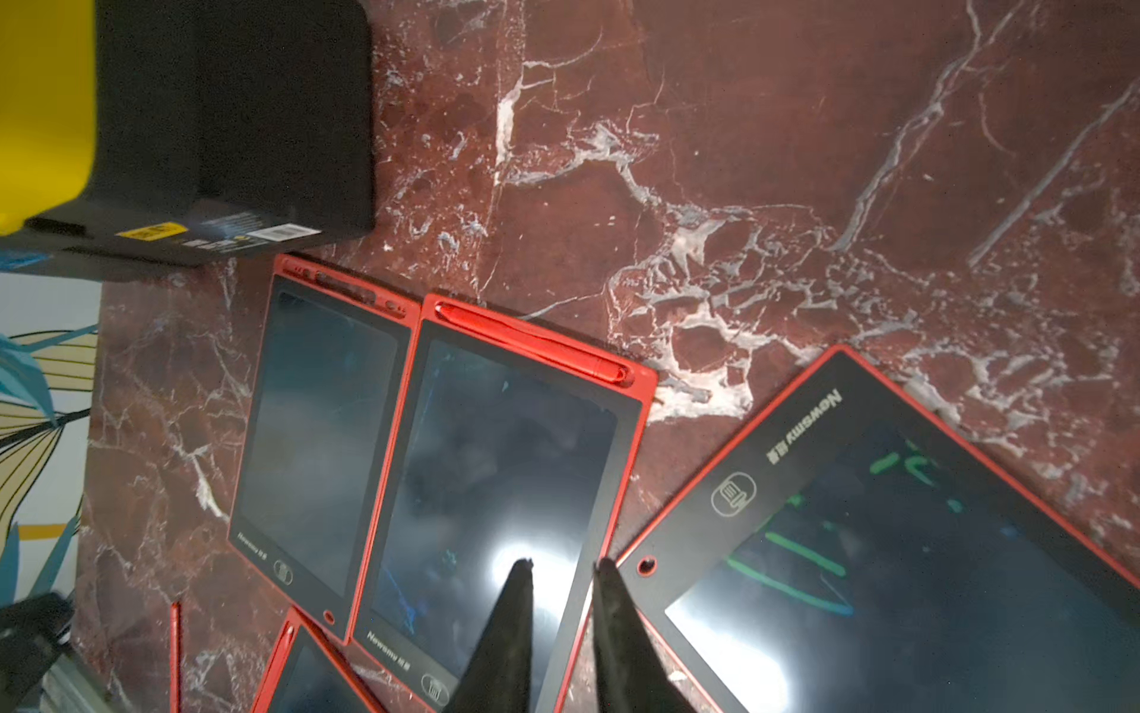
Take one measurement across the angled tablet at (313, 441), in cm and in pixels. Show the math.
Physical span ≈ 22.2 cm
Edges: (280, 589), (350, 276)
Span in the image = √((350 - 280)² + (589 - 276)²) = 321 px
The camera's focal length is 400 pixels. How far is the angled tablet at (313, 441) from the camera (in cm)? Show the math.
Distance from the camera = focal length · physical span / span in the image = 400 · 22.2 / 321 = 27.7 cm
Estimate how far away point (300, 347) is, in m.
0.29
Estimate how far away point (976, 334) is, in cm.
14.5
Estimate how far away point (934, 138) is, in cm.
14.9
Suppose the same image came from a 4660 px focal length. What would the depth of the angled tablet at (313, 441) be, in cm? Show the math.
Distance from the camera = focal length · physical span / span in the image = 4660 · 22.2 / 321 = 322.3 cm
